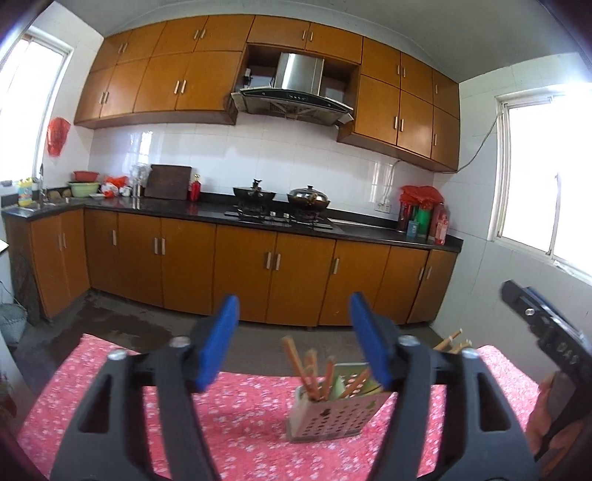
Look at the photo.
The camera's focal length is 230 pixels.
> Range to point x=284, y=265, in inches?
56.3 inches
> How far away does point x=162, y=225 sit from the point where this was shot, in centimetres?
126.4 centimetres
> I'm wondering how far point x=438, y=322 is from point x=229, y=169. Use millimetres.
2300 millimetres
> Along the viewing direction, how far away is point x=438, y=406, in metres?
0.320 metres
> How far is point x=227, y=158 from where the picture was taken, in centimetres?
174.8 centimetres
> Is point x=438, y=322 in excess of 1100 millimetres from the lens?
yes
